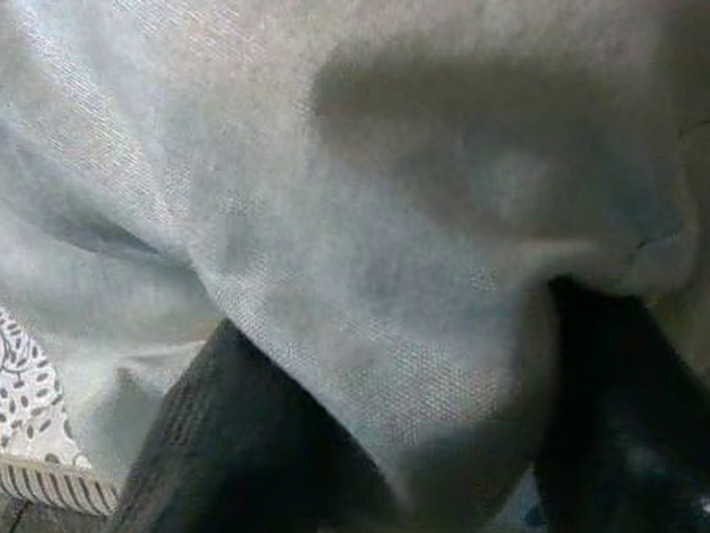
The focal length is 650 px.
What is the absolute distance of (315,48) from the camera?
55mm

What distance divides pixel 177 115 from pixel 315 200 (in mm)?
16

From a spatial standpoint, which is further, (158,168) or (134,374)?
(134,374)

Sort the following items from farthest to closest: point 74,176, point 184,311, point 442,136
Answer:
point 184,311 > point 74,176 > point 442,136

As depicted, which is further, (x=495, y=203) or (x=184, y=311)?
(x=184, y=311)

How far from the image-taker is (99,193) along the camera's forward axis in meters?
0.08

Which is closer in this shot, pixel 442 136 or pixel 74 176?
pixel 442 136

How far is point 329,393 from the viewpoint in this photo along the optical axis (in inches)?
2.46

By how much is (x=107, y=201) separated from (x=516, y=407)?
0.169 ft

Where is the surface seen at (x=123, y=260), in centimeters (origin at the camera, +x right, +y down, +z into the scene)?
(-3.7, -0.1, 10.5)

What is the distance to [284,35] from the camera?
5.6cm

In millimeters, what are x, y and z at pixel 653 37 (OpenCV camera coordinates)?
(27, -21, 57)

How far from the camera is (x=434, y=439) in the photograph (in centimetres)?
6.3

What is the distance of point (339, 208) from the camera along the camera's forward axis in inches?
2.24

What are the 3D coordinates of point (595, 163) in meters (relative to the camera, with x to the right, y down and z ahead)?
(0.022, -0.010, 0.059)

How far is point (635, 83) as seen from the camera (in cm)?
5.7

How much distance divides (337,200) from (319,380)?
0.058 ft

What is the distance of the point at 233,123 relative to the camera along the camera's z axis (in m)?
0.06

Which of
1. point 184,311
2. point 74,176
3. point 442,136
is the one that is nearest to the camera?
point 442,136

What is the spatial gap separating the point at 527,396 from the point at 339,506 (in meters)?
0.03

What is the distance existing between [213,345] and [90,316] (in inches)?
2.44

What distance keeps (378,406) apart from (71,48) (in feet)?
0.17

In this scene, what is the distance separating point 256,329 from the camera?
6.3 centimetres
